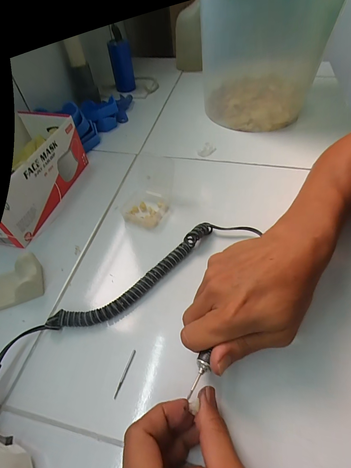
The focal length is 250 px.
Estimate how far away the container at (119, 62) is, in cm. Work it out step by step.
Edge pixels: (114, 40), (126, 92)
Real size: about 13.3 cm
Size in pixels = sqrt((126 - 114)^2 + (92 - 40)^2) = 53 px
Depth = focal length * real size / size in pixels = 250 * 13.3 / 53 = 62.7 cm
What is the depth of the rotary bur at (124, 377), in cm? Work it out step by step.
Edge pixels: (135, 349), (114, 399)
Real size: about 5.2 cm
Size in pixels = sqrt((135 - 114)^2 + (399 - 349)^2) = 54 px
Depth = focal length * real size / size in pixels = 250 * 5.2 / 54 = 24.1 cm
